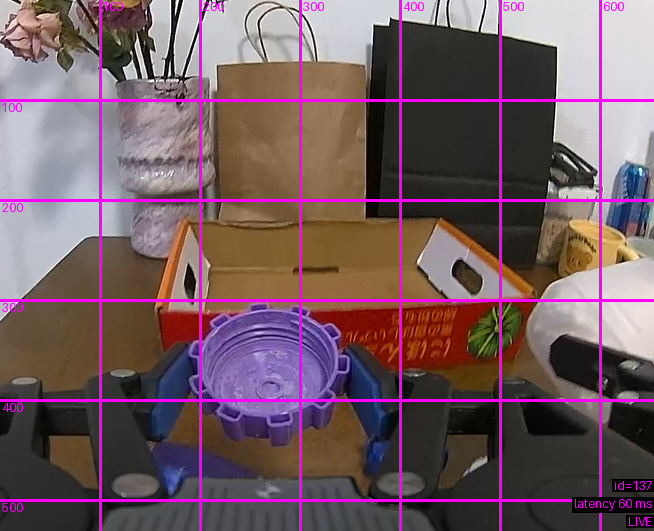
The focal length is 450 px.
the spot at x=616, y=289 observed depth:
17cm
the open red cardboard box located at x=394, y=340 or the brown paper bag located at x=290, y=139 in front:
the open red cardboard box
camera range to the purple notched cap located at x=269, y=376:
15cm
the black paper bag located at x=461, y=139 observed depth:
56cm
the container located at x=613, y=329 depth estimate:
16cm
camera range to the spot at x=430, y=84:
54cm
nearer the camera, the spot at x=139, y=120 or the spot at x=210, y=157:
the spot at x=139, y=120
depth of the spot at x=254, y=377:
15cm
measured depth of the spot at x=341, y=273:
58cm
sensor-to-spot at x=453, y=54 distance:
52cm
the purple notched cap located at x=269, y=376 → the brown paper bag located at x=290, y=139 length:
48cm
